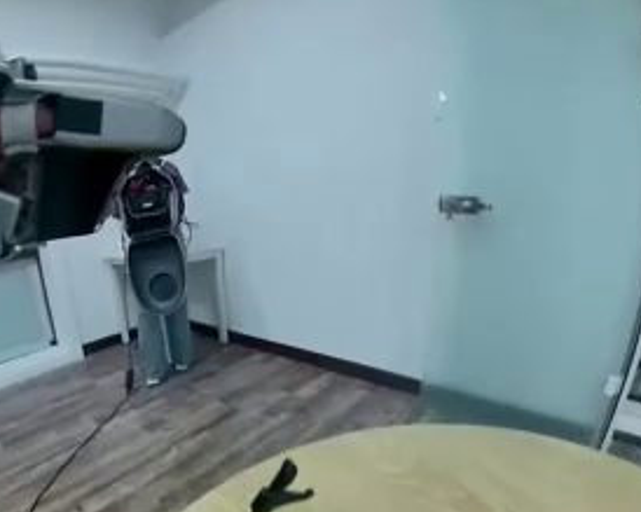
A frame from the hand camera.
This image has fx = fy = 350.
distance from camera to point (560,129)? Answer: About 133.8 cm
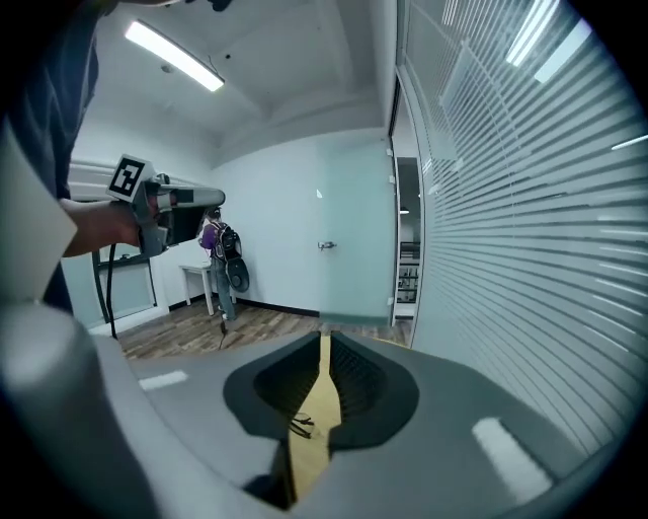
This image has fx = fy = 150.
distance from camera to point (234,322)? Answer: About 176.1 cm
